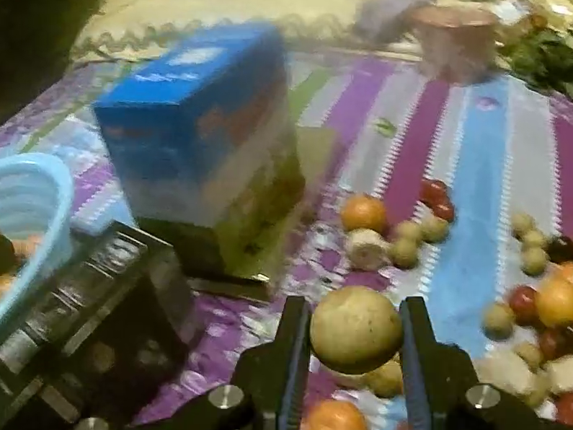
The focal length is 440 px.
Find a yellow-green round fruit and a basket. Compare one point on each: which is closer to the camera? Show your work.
Yellow-green round fruit: pixel (356, 330), depth ≈ 10.6 cm
Basket: pixel (24, 182), depth ≈ 41.9 cm
Comparison: 10.6 < 41.9
Answer: yellow-green round fruit
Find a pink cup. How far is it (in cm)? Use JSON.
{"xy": [453, 41], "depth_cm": 60.8}
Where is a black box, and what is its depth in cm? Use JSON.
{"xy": [96, 326], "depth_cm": 24.1}
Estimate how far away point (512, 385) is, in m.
0.254
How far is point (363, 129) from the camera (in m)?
0.566
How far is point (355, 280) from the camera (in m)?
0.379
